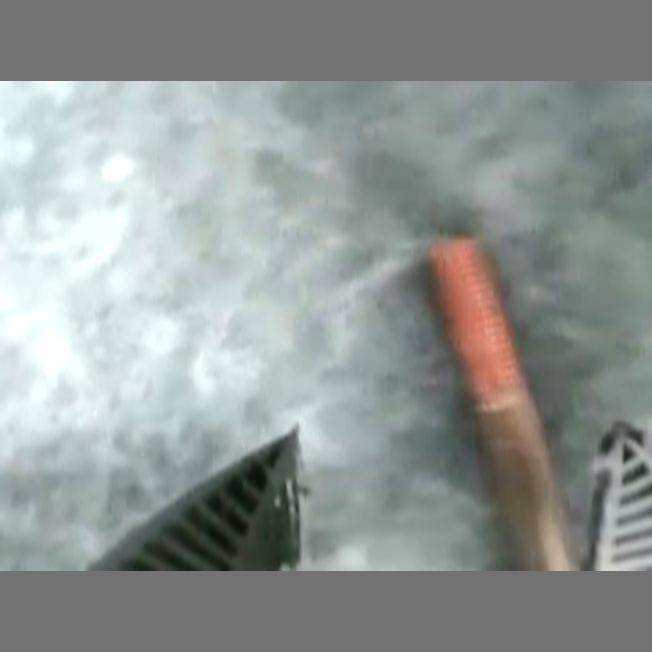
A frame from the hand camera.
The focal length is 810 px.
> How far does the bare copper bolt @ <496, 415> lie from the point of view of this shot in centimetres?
That's 13.2 cm.
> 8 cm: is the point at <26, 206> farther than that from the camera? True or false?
true
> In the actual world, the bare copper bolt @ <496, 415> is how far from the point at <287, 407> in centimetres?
3.5 cm
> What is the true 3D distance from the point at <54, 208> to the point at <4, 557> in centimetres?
Around 6.2 cm.
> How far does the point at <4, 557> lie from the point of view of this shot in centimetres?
The point at <4, 557> sits about 14.4 cm away.
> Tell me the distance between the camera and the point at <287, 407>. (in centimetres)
It's 14.1 cm away.
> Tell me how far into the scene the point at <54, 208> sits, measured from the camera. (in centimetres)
14.3 cm, roughly.
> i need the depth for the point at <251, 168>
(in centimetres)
About 14.1 cm.
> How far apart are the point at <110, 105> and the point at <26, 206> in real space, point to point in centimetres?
They're about 2.3 cm apart.
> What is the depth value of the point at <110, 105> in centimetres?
It's about 14.2 cm away.
